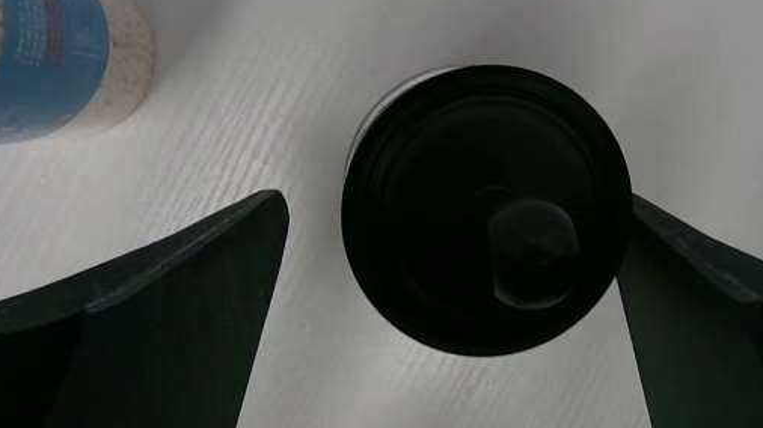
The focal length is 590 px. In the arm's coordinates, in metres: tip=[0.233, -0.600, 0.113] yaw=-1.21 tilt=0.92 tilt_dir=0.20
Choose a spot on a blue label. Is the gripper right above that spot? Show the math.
Blue label: at (55, 55)
Where the gripper would land: (447, 203)
Offset right in the image ~ -0.094 m
Offset up in the image ~ 0.035 m
Image right, in the arm's axes = (cos(yaw), sin(yaw)) = (cos(-1.21), sin(-1.21)) = (0.353, -0.936)
Image up, in the arm's axes = (-sin(yaw), cos(yaw)) = (0.936, 0.353)
Move = offset right * image right + offset up * image up = -0.094 * (0.353, -0.936) + 0.035 * (0.936, 0.353) = (0.000, 0.100) m
Goal = tip + move = (0.233, -0.600) + (0.000, 0.100) = (0.233, -0.500) m
Length of the move = sqrt(0.000**2 + 0.100**2) = 0.100 m
Lined up (within 0.02 m)? 0.100 >= 0.02, so no
